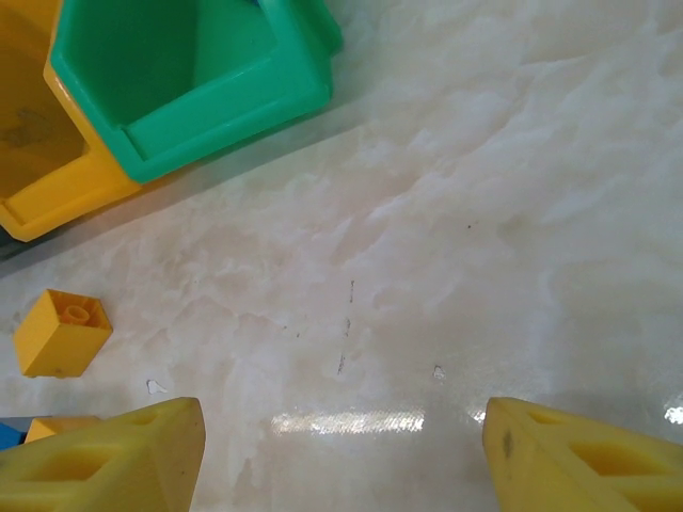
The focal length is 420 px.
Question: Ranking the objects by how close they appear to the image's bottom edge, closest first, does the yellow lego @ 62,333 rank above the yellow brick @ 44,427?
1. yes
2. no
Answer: 2

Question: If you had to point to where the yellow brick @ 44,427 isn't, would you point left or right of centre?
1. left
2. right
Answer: 2

